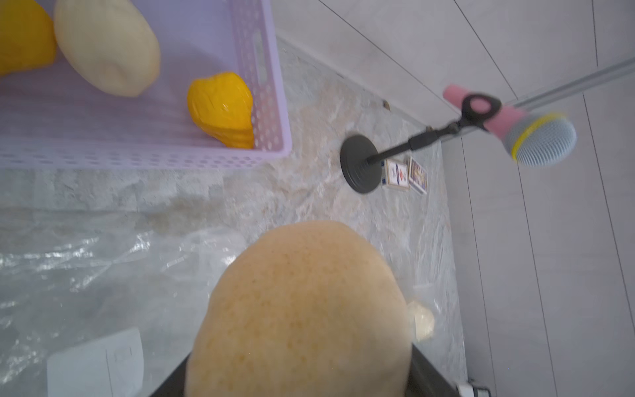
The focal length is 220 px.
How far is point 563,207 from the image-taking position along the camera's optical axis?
537 mm

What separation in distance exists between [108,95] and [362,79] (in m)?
0.458

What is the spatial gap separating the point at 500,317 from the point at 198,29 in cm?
90.5

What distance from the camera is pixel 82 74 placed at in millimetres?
197

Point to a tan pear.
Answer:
(301, 310)

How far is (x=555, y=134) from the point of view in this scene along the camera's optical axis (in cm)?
23.1

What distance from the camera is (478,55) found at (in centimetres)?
45.7

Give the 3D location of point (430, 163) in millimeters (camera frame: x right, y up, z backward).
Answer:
(365, 119, -665)

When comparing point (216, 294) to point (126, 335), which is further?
point (126, 335)

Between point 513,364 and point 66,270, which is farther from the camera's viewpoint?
point 513,364

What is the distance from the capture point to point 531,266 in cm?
57.4

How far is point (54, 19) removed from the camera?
0.181 m

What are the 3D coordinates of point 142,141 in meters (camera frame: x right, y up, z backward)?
(-0.179, 0.065, -0.238)

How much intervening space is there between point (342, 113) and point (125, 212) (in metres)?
0.382

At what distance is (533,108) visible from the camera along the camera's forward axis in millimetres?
582

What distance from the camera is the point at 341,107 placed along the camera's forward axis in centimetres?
44.7

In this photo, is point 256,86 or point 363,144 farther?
point 363,144

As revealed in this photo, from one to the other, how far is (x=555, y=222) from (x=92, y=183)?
0.883m
